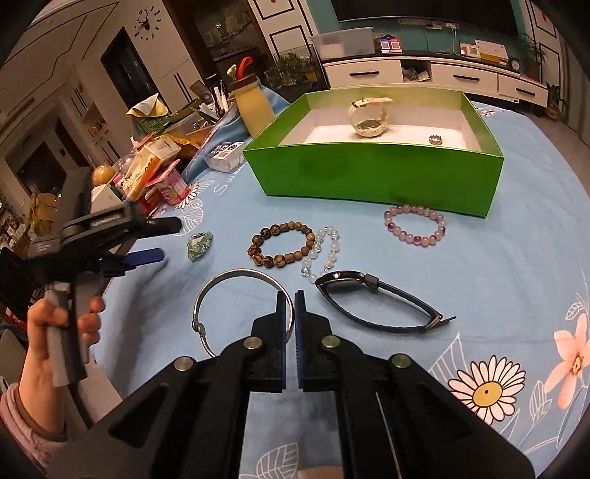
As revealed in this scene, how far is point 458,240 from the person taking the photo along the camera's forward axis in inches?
6.62

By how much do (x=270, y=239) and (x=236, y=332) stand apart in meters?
0.106

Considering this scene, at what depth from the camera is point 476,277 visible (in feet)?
0.464

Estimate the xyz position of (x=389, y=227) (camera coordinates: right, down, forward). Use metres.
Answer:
(0.093, -0.012, 0.202)

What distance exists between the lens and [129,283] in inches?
11.35

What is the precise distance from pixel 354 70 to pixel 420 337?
1843mm

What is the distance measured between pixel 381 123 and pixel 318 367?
0.352m

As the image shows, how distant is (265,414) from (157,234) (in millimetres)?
190

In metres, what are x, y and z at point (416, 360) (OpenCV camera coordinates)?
(0.088, 0.085, 0.126)

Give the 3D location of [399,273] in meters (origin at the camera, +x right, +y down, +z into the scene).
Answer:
(0.090, 0.028, 0.173)

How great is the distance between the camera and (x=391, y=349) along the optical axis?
0.138 m

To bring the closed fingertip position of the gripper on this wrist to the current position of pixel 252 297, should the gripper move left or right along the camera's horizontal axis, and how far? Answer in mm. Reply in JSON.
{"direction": "left", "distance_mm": 38}

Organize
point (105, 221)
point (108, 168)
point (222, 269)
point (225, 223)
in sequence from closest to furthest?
point (105, 221), point (222, 269), point (225, 223), point (108, 168)

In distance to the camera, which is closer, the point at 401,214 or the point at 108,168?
the point at 401,214

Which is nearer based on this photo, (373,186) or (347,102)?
(373,186)

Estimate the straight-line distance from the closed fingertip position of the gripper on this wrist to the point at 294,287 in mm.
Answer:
70

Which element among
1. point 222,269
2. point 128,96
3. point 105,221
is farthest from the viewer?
point 128,96

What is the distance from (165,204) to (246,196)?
21.1 centimetres

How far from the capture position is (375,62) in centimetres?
119.9

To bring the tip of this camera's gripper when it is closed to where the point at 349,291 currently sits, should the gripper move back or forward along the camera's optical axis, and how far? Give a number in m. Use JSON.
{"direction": "forward", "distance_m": 0.050}

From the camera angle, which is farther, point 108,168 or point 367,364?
point 108,168

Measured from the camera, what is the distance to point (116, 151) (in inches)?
110.32

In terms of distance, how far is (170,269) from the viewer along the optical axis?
272mm

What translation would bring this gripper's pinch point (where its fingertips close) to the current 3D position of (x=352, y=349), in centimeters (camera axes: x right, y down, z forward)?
(2.0, 0.2, -5.8)

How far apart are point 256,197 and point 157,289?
0.185 metres

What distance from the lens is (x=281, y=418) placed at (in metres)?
0.128

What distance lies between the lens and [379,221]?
213 millimetres
